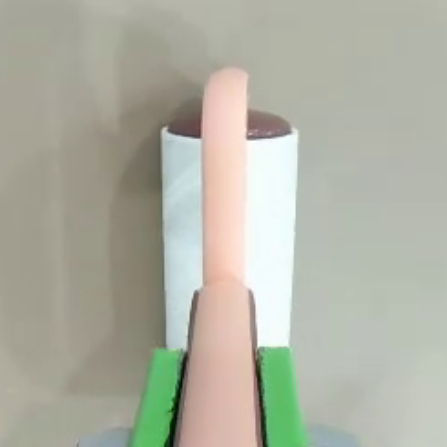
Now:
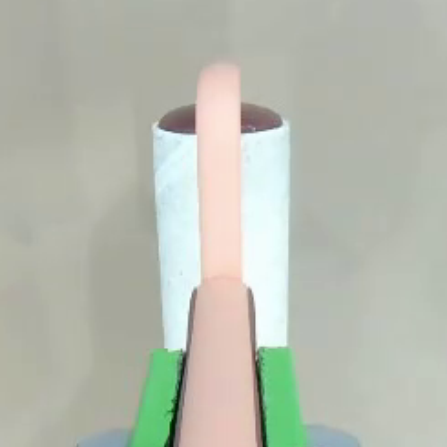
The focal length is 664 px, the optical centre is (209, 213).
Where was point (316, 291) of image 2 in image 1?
[363, 303]
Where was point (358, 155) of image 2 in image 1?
[392, 154]
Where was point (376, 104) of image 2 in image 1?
[404, 96]
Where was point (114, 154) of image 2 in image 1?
[162, 209]
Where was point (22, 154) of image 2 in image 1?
[54, 234]
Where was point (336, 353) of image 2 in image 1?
[381, 358]
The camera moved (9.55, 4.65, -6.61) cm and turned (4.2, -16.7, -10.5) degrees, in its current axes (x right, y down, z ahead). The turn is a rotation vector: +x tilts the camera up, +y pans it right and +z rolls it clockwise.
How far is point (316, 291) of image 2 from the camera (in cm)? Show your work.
Same point in image 1: (363, 303)
Lens distortion: small
With the camera's turn undone = (363, 303) rotated by (-4.2, 16.7, 10.5) degrees = (564, 417)
Disparity in x = 564 − 316 = 248 px
Pixels from centre = 564 − 209 = 355 px
Depth = (focal length × move right − pixels from centre × move ahead) / disparity = (664 × 9.55 − 355 × (-6.61)) / 248 = (6341.2 − (-2346.55)) / 248 = 8687.75 / 248 = 35.0 cm
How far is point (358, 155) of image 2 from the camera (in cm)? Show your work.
Same point in image 1: (392, 154)
Lens distortion: too large to triangulate
Depth by eye ≈ 33.3 cm
